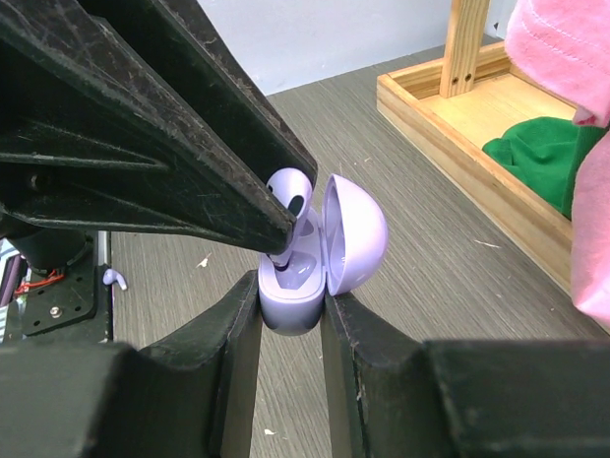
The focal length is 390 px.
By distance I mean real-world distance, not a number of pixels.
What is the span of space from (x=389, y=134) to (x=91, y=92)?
49.9cm

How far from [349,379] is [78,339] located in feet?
1.253

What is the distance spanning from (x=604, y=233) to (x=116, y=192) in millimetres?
250

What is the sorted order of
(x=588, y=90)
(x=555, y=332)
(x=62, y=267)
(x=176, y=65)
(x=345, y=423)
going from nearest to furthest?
(x=345, y=423)
(x=176, y=65)
(x=588, y=90)
(x=555, y=332)
(x=62, y=267)

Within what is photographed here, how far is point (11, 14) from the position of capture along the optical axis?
0.213ft

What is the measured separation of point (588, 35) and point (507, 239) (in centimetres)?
26.1

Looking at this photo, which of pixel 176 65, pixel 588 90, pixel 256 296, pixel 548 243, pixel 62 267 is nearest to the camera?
pixel 176 65

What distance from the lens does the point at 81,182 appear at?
0.110m

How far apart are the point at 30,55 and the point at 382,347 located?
0.279 ft

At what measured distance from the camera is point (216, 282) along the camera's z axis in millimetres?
392

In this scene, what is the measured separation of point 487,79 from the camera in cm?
59.4

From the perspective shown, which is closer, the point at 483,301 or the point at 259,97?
the point at 259,97

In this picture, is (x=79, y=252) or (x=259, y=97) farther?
(x=79, y=252)

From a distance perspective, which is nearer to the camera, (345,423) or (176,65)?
(345,423)

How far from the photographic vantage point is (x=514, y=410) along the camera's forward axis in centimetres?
3.0

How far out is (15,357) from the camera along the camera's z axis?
3.3cm

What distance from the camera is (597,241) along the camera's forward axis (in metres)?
0.226

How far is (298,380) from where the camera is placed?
31.2cm

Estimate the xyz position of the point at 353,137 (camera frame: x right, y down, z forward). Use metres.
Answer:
(0.068, -0.127, 0.540)

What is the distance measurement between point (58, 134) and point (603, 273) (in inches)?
11.61

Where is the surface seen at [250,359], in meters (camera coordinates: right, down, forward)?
(-0.015, 0.037, 0.108)

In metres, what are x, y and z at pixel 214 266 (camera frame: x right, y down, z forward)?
(-0.095, 0.039, 0.406)

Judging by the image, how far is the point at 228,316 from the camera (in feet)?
0.320
